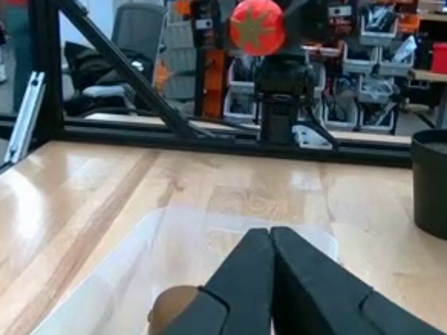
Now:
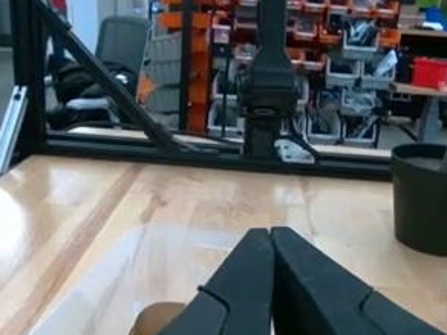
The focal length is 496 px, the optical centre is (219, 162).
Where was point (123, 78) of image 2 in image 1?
[138, 65]
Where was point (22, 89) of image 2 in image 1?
[39, 75]
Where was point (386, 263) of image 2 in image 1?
[406, 250]
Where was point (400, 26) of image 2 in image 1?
[419, 11]
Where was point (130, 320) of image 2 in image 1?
[149, 303]
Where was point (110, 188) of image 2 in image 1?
[128, 174]
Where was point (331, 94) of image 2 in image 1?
[348, 80]
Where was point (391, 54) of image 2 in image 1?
[409, 40]
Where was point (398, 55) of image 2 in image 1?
[417, 41]
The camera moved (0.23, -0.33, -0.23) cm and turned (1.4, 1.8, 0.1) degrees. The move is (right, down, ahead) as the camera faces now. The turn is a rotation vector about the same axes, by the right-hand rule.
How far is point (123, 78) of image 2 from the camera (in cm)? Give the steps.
Match in image 1: (138, 65)
Lens distortion: small
With the camera's turn undone = (138, 65) rotated by (-1.4, -1.8, -0.1) degrees = (122, 77)
Disparity in x = 122 - 123 = -1 px, too small to triangulate
Estimated depth: about 214.5 cm
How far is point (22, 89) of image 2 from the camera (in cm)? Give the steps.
Match in image 1: (39, 75)
Lens distortion: small
With the camera's turn undone = (39, 75) rotated by (-1.4, -1.8, -0.1) degrees = (22, 87)
Disparity in y = 87 - 89 = -2 px, too small to triangulate
Estimated depth: about 73.3 cm
